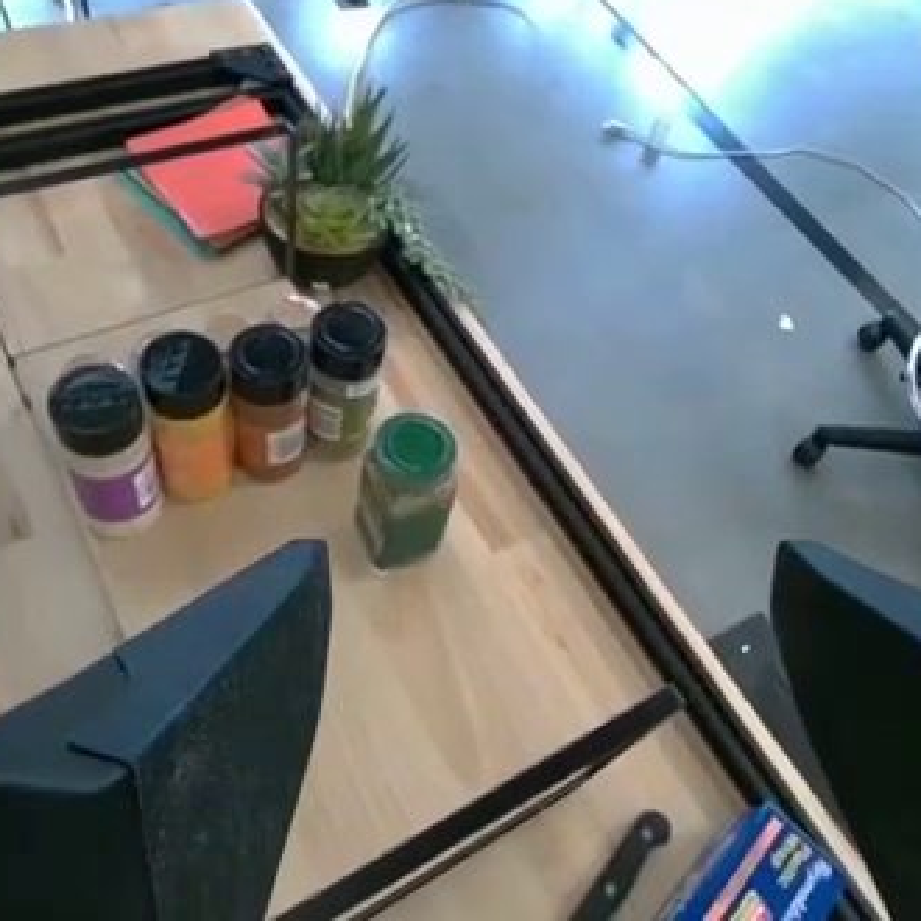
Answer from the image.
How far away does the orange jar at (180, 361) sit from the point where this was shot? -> Approximately 47.9 cm
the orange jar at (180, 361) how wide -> Approximately 4.1 cm
